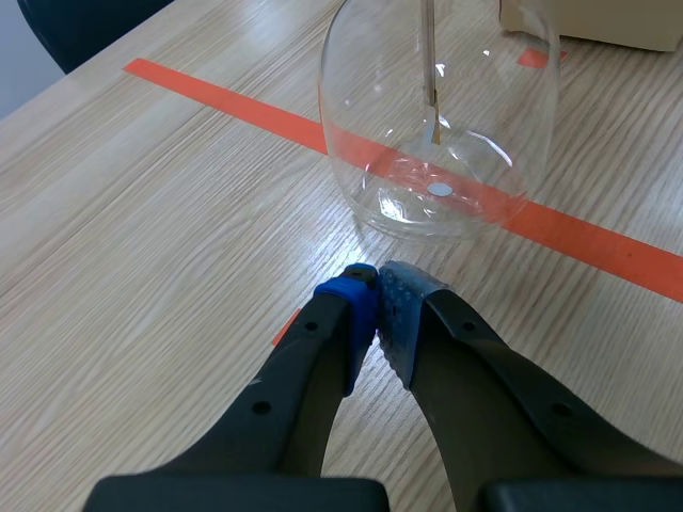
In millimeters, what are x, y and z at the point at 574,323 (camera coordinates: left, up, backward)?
(-87, -22, -157)

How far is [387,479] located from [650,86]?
0.755 ft

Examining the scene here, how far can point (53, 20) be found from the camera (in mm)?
413

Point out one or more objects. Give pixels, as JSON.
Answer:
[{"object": "thin rod", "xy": [429, 54]}]

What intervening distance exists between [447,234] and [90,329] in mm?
185

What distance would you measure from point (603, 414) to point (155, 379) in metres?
0.178

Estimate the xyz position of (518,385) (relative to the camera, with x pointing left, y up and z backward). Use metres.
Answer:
(-0.030, -0.021, -0.072)

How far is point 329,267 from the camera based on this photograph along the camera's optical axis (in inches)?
7.84

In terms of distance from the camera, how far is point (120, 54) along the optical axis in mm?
394

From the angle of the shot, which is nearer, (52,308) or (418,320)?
(418,320)

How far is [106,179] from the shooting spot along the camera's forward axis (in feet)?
0.931

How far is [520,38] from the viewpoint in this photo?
25.8 centimetres

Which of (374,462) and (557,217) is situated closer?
(374,462)

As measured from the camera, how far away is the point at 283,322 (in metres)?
0.188

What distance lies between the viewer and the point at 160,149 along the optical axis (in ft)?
0.944

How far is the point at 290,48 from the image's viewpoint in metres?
0.324

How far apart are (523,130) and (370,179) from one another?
0.272ft

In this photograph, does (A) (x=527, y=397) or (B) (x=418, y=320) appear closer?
(A) (x=527, y=397)
